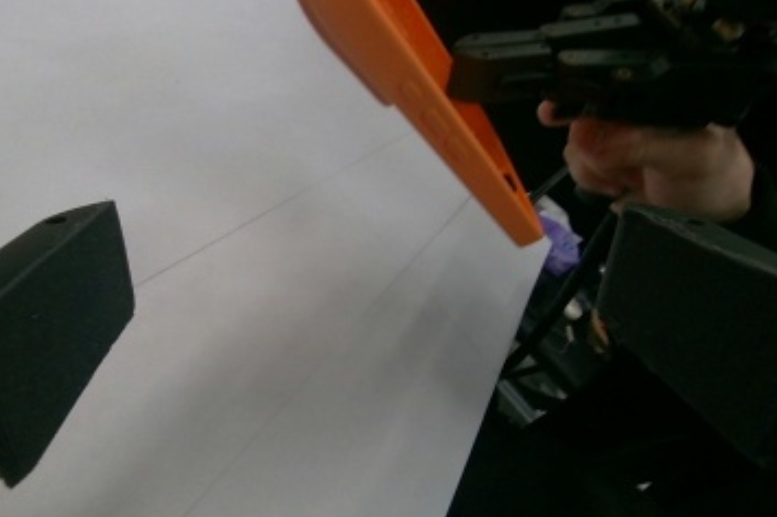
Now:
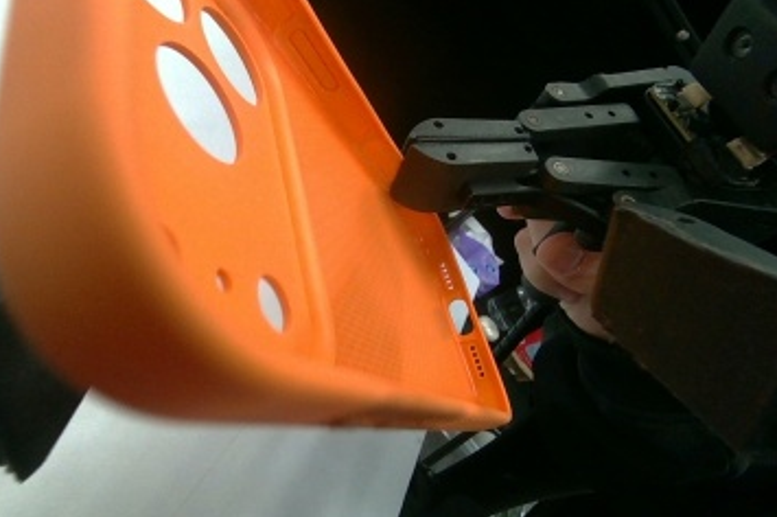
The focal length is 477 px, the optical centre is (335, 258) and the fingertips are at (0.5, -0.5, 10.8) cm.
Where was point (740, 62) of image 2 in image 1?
out of view
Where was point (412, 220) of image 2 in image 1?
[466, 115]
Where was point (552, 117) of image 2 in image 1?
[568, 27]
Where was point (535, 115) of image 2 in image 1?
[553, 26]
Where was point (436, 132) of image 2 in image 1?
[476, 42]
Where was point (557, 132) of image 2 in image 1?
[571, 37]
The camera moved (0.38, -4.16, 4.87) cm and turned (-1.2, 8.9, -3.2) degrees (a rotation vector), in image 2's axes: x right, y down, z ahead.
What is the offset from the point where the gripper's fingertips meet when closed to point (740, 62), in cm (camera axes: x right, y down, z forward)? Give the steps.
Same point in image 1: out of view, so can't triangulate
Depth: about 15.0 cm
Right of the camera: about 12.9 cm
Down from the camera: about -6.2 cm
From the fingertips = (right, down, depth) - fingertips = (12.9, -6.2, 15.0) - (0.5, -0.5, 10.8) = (12.4, -5.7, 4.2) cm
Would the fingertips close on that exact spot? no
